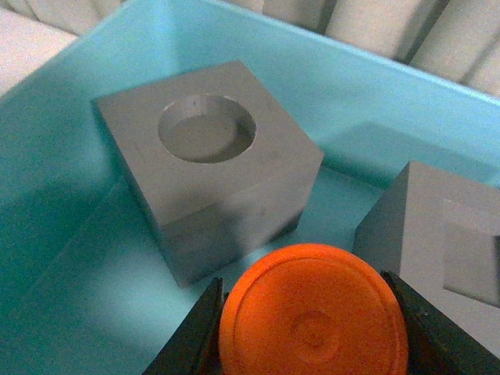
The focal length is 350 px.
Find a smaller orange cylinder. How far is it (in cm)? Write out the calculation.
Position in the image: (314, 326)
Edges: (220, 326), (405, 326)
Span in pixels = 405 - 220 = 185 px
Actual span ≈ 4.4 cm
Distance from the camera = focal length × actual span / span in pixels = 350 × 4.4 / 185 = 8.3 cm
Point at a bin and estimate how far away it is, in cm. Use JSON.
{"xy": [53, 166], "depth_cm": 18.3}
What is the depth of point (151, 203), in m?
0.151
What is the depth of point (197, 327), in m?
0.076
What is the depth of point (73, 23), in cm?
33.1
